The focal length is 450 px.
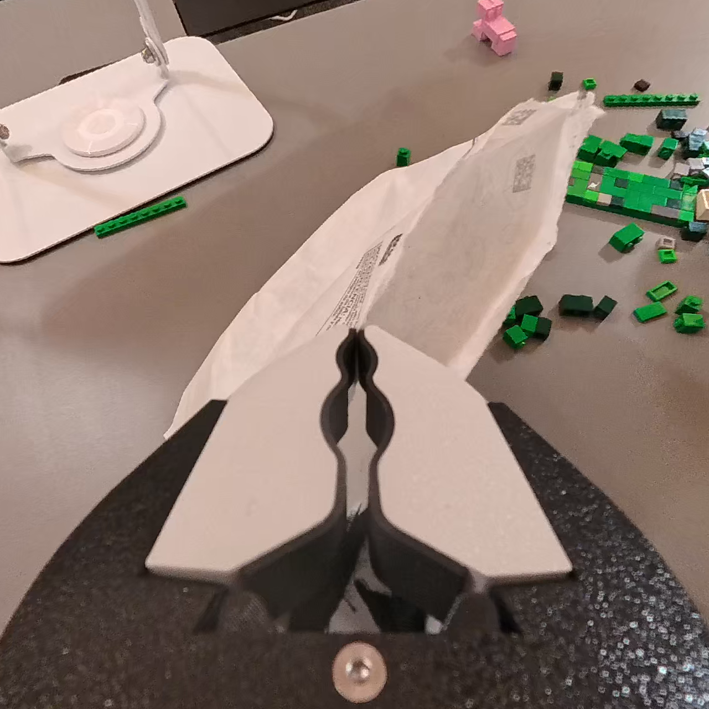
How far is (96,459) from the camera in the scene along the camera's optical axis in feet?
0.789

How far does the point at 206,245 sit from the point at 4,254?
0.138 metres

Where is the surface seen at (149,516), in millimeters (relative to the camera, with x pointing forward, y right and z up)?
(71, -33, -26)

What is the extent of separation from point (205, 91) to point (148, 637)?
1.342 ft

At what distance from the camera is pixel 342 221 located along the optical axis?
0.248 metres

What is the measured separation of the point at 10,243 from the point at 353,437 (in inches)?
10.86

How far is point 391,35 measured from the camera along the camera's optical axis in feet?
1.270

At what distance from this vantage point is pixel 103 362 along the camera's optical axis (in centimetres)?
26.7

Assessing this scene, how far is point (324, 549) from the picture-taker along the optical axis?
7.0cm

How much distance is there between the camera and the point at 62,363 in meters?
0.268

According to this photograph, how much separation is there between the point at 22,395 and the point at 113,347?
5.6 cm

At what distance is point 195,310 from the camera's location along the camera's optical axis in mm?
279

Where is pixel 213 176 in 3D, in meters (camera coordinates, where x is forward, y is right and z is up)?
(0.329, -0.103, 0.130)

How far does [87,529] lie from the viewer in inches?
2.71

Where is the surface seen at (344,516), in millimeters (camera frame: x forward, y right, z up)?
(76, -2, -28)

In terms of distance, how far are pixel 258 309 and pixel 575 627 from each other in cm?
20.3

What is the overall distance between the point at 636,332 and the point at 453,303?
6.62 inches

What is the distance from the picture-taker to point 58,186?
329mm
